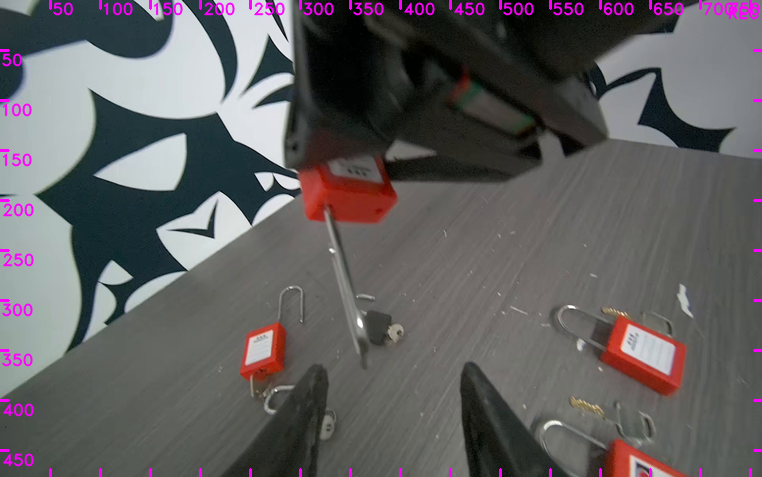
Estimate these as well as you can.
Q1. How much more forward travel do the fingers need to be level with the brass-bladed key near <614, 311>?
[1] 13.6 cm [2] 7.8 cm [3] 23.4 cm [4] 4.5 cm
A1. [1] 13.6 cm

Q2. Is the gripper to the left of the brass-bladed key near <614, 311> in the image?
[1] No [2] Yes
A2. [2] Yes

